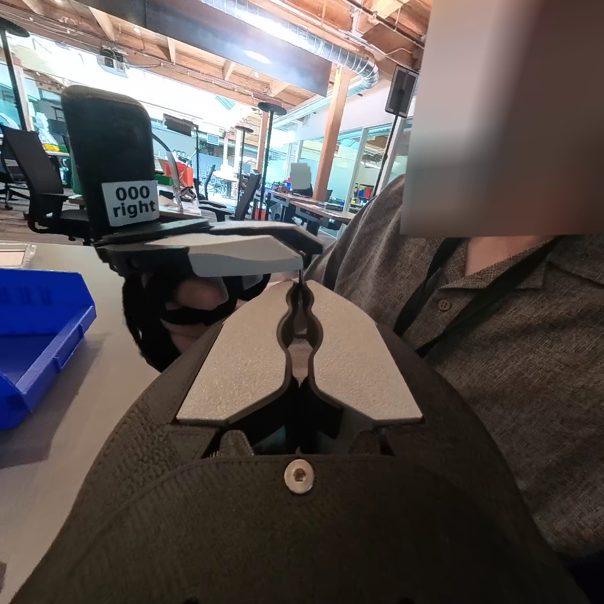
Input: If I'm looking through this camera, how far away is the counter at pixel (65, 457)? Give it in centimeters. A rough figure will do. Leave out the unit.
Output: 25
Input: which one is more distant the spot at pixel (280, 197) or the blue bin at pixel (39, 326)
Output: spot at pixel (280, 197)
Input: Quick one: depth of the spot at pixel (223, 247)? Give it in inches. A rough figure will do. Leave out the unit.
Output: 5
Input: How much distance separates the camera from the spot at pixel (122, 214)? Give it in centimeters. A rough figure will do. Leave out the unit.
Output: 18
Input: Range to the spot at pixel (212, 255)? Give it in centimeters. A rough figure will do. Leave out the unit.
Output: 12
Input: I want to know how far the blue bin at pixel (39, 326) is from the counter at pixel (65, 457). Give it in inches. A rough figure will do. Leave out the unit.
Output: 10
